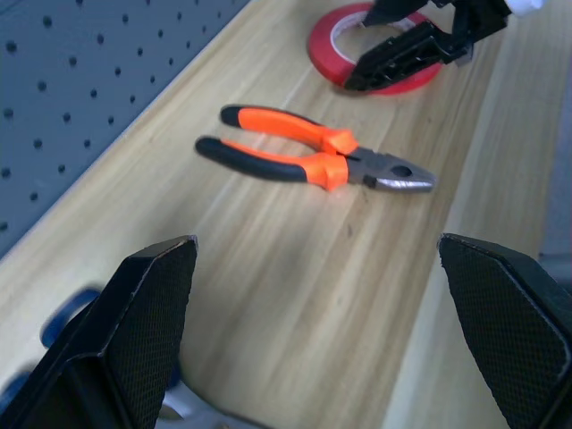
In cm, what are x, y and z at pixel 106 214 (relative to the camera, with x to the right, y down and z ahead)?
(-11.6, -0.2, 23.2)

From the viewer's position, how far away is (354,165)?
22.1 centimetres

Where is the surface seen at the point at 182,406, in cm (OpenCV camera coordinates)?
(-4.8, 9.1, 16.8)

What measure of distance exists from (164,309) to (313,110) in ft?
0.735

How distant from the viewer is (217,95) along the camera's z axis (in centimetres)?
28.4

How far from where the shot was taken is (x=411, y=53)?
0.227 meters

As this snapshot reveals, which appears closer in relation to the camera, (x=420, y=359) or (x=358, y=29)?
(x=420, y=359)

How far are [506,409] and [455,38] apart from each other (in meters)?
0.217

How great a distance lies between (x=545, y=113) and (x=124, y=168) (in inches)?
12.46

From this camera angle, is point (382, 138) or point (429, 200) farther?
point (382, 138)

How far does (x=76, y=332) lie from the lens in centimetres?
6.1

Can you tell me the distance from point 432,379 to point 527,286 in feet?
0.421

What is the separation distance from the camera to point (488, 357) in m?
0.077

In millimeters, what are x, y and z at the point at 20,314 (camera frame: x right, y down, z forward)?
(-150, 55, 200)

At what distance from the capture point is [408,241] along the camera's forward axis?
0.692 ft

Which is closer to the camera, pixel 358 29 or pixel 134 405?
pixel 134 405

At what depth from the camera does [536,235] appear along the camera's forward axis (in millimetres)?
209

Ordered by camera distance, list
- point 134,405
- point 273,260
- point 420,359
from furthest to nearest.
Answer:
point 273,260, point 420,359, point 134,405

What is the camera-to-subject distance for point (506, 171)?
0.775 feet

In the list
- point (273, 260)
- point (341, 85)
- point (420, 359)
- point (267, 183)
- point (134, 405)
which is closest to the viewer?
point (134, 405)

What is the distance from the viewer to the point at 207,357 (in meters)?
0.184

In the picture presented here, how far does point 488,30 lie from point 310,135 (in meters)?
0.123

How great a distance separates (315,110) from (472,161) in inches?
4.65
